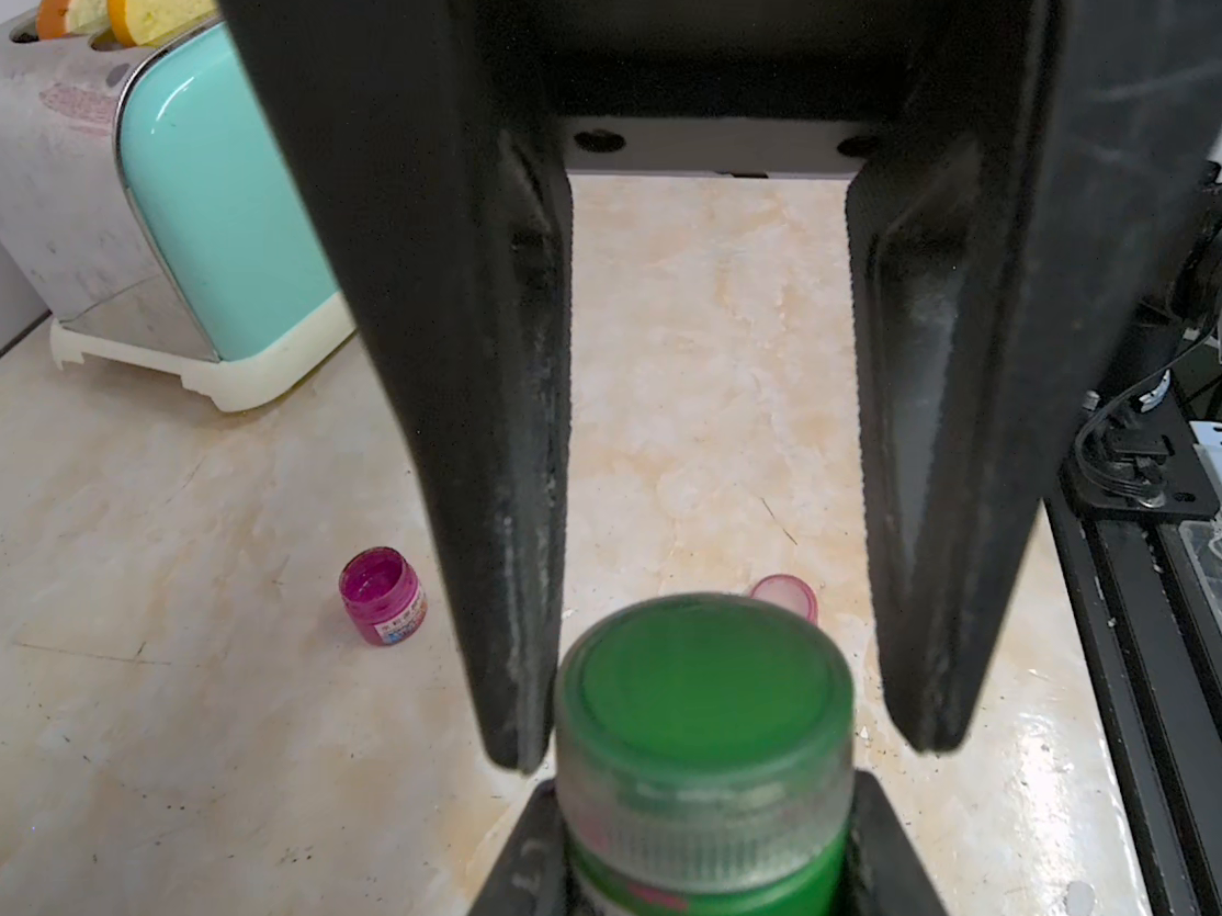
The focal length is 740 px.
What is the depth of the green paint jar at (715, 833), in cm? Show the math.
Actual size ≈ 2.8 cm
Edges: (569, 833), (844, 833)
Size in the image = 844 - 569 = 275 px
Distance = focal length × actual size / size in the image = 740 × 2.8 / 275 = 7.5 cm
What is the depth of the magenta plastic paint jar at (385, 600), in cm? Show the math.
Actual size ≈ 4.3 cm
Edges: (362, 553), (404, 638)
Size in the image = √((404 - 362)² + (638 - 553)²) = 95 px
Distance = focal length × actual size / size in the image = 740 × 4.3 / 95 = 33.5 cm
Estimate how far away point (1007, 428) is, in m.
0.070
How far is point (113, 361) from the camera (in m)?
0.520
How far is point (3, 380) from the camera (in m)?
0.514
